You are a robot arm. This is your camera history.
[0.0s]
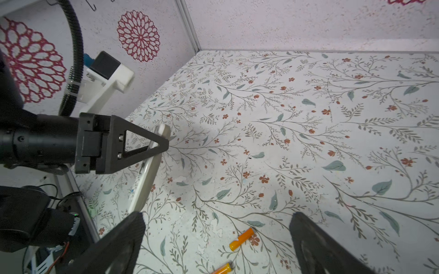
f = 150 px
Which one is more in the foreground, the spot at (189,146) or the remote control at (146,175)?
remote control at (146,175)
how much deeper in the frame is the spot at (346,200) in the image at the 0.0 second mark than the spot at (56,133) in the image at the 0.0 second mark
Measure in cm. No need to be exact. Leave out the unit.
6
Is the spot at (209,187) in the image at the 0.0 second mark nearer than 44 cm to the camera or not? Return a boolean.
True
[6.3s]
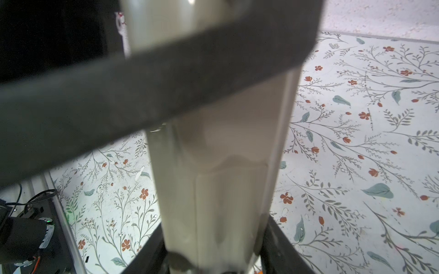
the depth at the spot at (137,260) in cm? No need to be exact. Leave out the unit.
6
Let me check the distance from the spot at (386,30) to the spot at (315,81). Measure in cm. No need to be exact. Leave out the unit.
24
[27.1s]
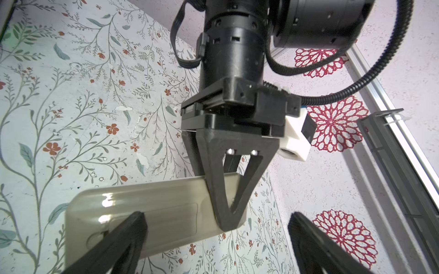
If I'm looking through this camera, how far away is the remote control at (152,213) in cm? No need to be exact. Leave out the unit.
10
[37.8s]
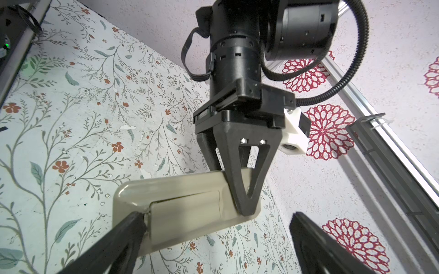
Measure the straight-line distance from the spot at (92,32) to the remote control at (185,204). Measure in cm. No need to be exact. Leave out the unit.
45
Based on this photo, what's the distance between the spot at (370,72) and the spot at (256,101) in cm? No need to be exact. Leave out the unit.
67
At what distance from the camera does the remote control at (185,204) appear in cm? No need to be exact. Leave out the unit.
11
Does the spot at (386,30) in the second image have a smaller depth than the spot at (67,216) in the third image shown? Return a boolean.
False
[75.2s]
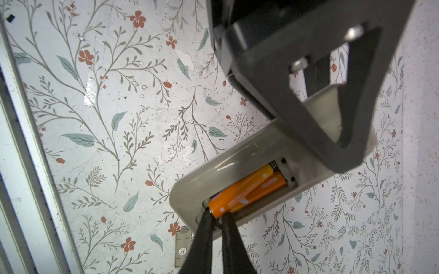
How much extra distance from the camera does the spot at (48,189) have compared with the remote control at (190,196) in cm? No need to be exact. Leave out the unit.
9
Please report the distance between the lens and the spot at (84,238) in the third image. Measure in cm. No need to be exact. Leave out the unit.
8
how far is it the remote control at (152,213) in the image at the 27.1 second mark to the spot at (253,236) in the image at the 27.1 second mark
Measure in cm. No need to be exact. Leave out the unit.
43
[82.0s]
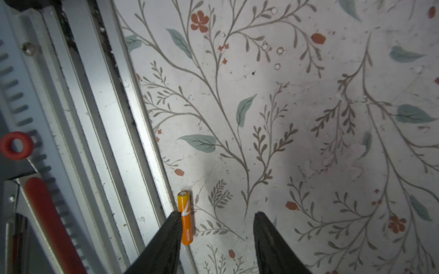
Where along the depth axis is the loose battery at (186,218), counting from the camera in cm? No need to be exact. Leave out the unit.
14
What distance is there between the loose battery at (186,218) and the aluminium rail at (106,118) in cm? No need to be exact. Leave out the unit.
11
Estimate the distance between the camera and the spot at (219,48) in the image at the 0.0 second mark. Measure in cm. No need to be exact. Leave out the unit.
76
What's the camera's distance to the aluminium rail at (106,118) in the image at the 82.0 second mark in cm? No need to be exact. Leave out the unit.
14
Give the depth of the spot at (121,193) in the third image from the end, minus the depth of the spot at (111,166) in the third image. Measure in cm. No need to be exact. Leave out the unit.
-15
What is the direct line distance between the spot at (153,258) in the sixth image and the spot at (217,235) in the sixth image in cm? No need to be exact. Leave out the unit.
10
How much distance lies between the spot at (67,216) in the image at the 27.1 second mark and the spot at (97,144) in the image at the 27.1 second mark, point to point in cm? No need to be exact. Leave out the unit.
20
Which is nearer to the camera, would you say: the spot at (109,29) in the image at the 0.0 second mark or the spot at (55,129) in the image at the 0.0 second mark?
spot at (55,129) in the image at the 0.0 second mark
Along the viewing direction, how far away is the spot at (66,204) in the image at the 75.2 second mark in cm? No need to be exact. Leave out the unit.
19
